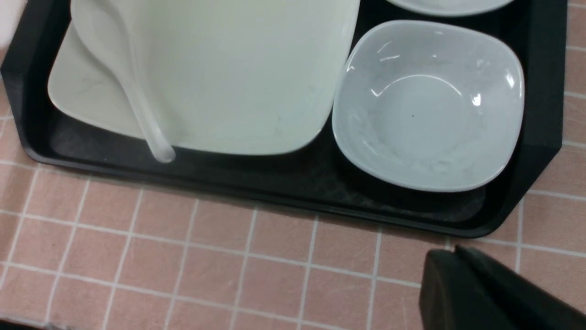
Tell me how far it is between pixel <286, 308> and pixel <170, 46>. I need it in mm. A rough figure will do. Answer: Roughly 248mm
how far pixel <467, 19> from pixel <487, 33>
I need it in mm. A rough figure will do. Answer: Roughly 20mm
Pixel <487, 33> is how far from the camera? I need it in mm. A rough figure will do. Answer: Roughly 348mm
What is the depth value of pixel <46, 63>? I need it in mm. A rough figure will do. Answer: Roughly 349mm
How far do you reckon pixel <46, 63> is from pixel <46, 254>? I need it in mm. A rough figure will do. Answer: Roughly 159mm
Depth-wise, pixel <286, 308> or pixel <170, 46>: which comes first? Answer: Pixel <286, 308>
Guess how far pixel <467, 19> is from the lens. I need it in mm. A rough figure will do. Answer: Roughly 353mm
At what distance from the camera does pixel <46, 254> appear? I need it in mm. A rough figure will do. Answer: Roughly 343mm
